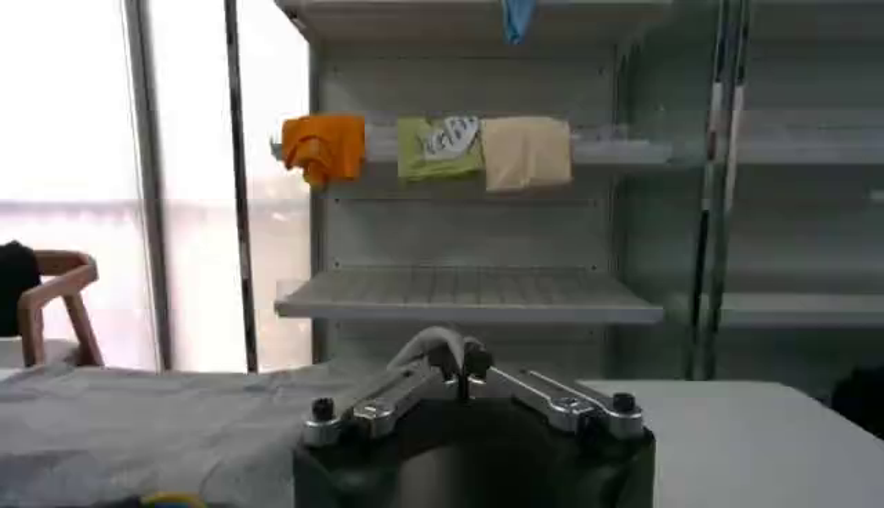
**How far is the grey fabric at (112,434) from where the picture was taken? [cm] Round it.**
41 centimetres

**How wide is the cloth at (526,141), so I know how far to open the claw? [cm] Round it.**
18 centimetres

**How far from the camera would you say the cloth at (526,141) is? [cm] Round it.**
100 centimetres

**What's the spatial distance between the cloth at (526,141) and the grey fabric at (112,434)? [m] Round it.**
0.87 metres

